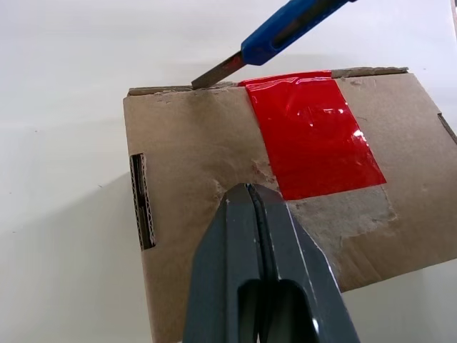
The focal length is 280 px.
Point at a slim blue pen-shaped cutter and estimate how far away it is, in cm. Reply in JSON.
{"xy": [285, 32], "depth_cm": 9.5}
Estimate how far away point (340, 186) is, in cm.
11.0
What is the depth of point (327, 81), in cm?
13.4
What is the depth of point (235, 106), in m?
0.12
